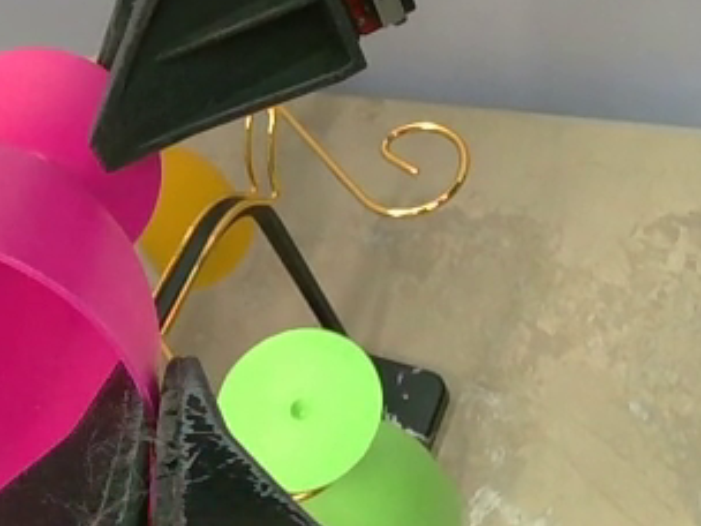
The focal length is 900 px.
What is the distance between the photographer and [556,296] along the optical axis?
0.722 meters

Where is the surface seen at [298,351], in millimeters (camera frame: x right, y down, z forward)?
(-24, 40, 409)

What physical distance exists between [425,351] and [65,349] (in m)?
0.556

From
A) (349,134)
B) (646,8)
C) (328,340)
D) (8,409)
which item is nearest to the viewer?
(8,409)

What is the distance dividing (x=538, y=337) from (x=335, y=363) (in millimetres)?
340

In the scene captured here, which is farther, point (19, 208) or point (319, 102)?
point (319, 102)

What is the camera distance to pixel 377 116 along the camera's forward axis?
34.35 inches

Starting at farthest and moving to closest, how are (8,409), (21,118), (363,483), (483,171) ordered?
1. (483,171)
2. (363,483)
3. (21,118)
4. (8,409)

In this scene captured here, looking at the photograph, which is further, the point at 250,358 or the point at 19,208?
the point at 250,358

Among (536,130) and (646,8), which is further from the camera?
(536,130)

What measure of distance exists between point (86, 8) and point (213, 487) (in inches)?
32.49

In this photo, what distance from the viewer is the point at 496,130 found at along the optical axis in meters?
0.823

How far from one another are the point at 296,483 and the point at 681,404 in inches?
14.55

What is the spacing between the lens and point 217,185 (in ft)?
2.011

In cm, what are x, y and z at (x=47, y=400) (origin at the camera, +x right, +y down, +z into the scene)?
(-6.3, 2.9, 18.0)

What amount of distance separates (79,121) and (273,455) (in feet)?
0.623

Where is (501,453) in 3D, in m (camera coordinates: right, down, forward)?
(0.104, 0.134, 0.666)

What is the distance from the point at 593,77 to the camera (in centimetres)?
80.5

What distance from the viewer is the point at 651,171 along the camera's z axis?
0.760 m

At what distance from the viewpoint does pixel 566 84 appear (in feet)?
2.694

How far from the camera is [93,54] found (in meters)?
0.851

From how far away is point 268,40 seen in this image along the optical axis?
246 millimetres

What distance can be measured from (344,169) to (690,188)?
289 mm
